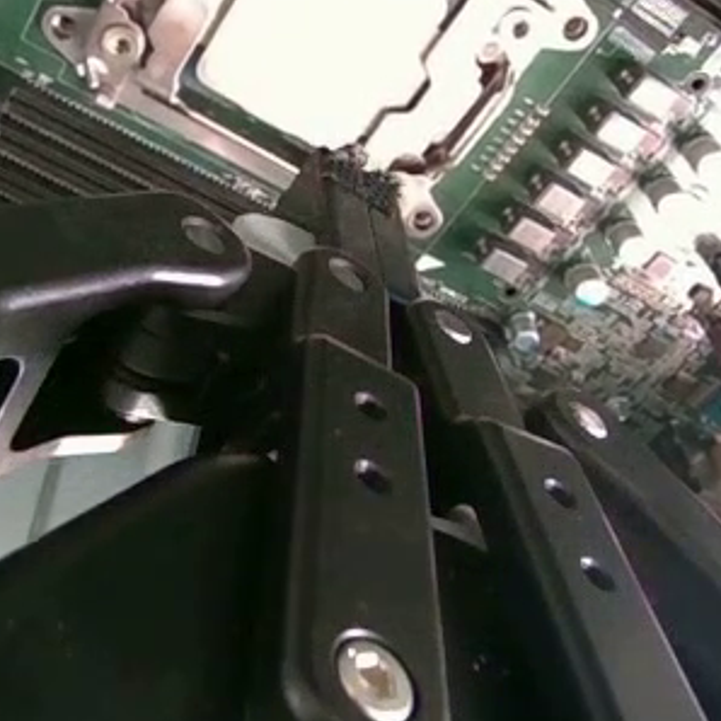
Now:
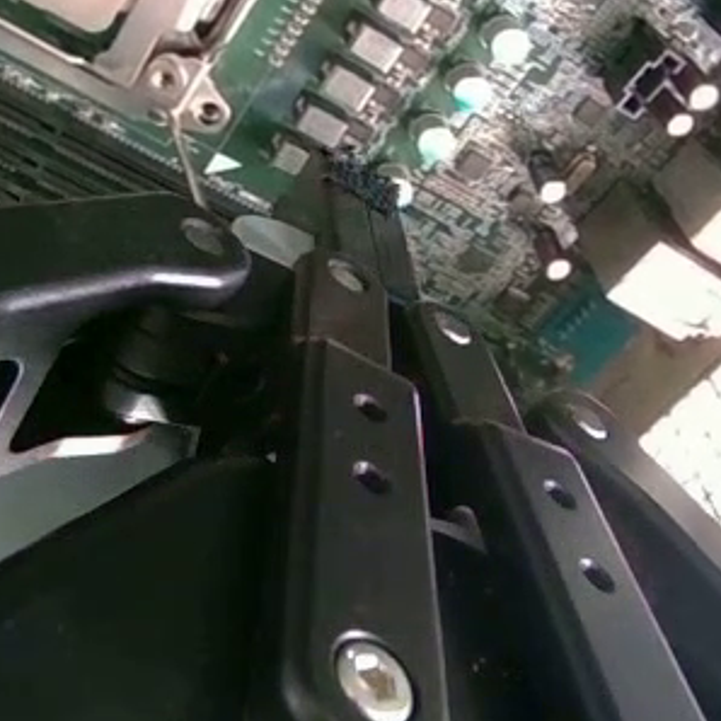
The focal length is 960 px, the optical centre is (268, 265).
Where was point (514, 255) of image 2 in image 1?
[687, 343]
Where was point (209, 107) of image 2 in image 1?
[422, 215]
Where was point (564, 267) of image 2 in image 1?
out of view
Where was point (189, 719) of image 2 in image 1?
on the gripper
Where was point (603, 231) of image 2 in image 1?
out of view
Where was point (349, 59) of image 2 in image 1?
[563, 176]
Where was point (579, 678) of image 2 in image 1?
on the gripper
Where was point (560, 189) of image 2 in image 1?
out of view
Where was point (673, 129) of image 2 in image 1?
out of view
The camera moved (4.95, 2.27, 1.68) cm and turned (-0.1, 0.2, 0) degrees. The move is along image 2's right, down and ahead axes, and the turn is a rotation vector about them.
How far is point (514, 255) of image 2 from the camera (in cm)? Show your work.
Same point in image 1: (687, 343)
Lens distortion: small
Corrected for the turn = (687, 343) rotated by (0.1, -0.2, 0) degrees = (683, 341)
Disparity in x = 683 − 514 = 169 px
Pixels from centre = 683 − 268 = 415 px
Depth = (focal length × move right − pixels from centre × move ahead) ÷ disparity = (960 × 4.95 − 415 × 1.68) ÷ 169 = (4752 − 697.2) ÷ 169 = 4054.8 ÷ 169 = 24.0 cm
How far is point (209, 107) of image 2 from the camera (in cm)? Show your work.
Same point in image 1: (422, 215)
Lens distortion: small
Corrected for the turn = (422, 215) rotated by (0.1, -0.2, 0) degrees = (419, 213)
Disparity in x = 419 − 209 = 210 px
Pixels from centre = 419 − 268 = 151 px
Depth = (focal length × move right − pixels from centre × move ahead) ÷ disparity = (960 × 4.95 − 151 × 1.68) ÷ 210 = (4752 − 253.68) ÷ 210 = 4498.32 ÷ 210 = 21.4 cm
